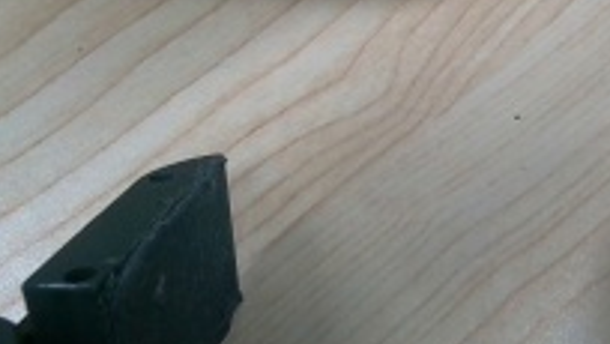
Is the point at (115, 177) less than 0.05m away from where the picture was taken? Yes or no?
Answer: No
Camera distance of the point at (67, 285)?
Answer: 0.07m
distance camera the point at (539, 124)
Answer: 0.11m
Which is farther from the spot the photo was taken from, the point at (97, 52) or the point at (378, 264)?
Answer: The point at (97, 52)
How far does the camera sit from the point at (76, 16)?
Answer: 0.14m
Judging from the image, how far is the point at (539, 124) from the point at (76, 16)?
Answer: 0.09m
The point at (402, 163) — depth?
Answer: 0.11m
